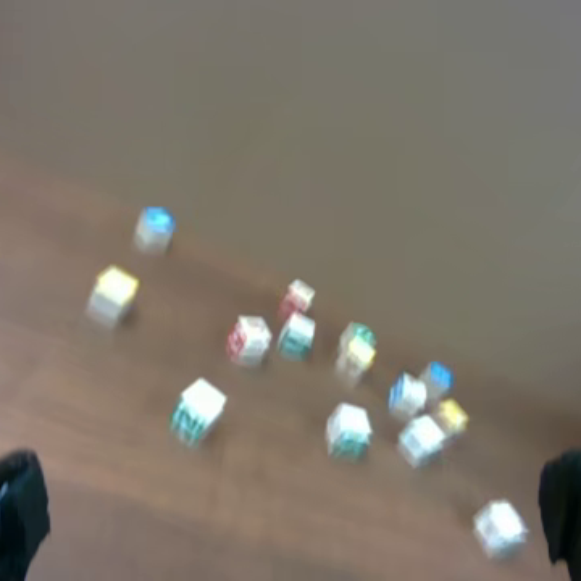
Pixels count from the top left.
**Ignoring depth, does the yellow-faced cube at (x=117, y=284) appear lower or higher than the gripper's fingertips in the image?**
higher

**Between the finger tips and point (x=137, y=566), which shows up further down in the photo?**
point (x=137, y=566)

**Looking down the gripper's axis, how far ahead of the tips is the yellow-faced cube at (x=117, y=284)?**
roughly 14.1 in

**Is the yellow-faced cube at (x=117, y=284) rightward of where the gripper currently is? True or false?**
false

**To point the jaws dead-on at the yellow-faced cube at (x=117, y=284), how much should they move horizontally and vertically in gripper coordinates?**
6.7 in left, 5.1 in down

